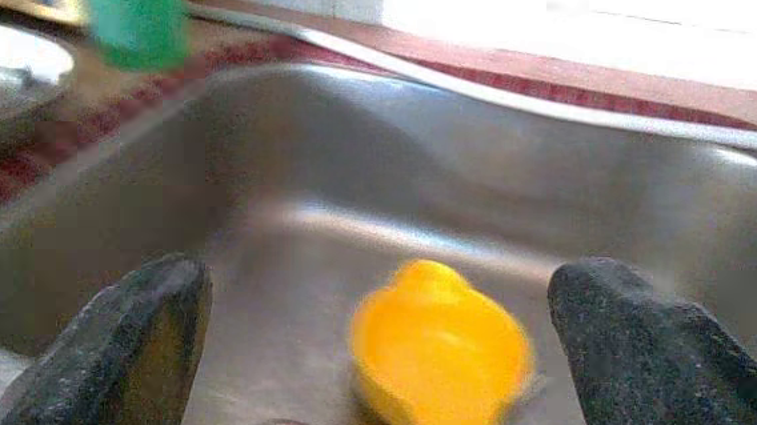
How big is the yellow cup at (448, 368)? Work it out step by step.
True span ≈ 10.6 cm
Edges: (361, 303), (505, 412)
Span in pixels = √((505 − 361)² + (412 − 303)²) = 181 px
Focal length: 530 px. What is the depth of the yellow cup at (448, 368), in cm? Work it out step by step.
Distance = focal length × true span / span in pixels = 530 × 10.6 / 181 = 31.0 cm
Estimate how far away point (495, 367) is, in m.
0.316
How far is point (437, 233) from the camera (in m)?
0.439
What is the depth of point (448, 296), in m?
0.355
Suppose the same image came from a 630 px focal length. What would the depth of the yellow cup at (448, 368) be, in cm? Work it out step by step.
Distance = focal length × true span / span in pixels = 630 × 10.6 / 181 = 36.9 cm
